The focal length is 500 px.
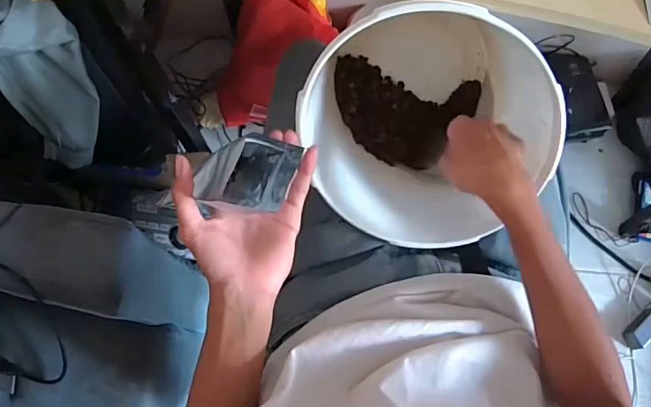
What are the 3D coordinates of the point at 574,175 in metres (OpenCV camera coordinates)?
(0.594, -0.070, 1.087)

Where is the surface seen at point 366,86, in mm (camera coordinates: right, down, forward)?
(52, -150, 628)

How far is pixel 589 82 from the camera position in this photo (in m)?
1.085

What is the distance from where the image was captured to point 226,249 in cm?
37.8

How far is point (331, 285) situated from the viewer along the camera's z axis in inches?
19.14

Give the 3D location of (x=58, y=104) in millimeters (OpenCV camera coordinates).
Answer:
(-397, -149, 655)

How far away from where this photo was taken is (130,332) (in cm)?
59.0

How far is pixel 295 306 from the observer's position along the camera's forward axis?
491mm

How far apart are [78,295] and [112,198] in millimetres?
425

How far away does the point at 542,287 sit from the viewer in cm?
37.8

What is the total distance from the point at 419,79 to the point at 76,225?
0.464 meters

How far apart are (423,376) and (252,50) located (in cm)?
79.8

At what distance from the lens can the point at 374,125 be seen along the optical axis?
616 mm

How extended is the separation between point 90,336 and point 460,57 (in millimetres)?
608

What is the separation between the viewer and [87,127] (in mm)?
726

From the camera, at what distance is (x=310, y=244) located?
504 millimetres
